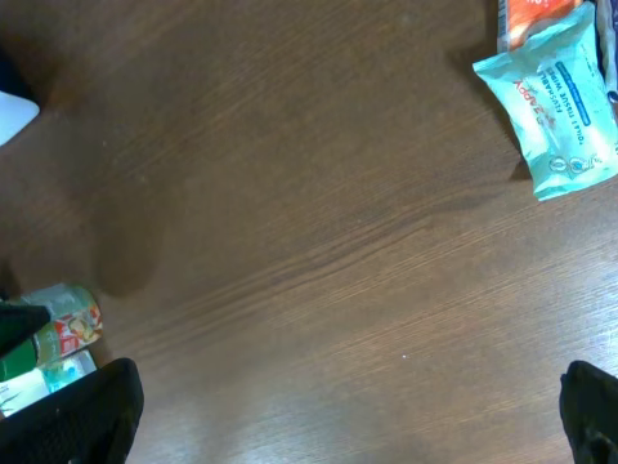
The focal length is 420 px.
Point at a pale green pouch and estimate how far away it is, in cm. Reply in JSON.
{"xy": [543, 77], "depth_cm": 28.6}
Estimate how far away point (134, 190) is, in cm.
42.3
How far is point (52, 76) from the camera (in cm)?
42.2
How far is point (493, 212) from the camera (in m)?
0.353
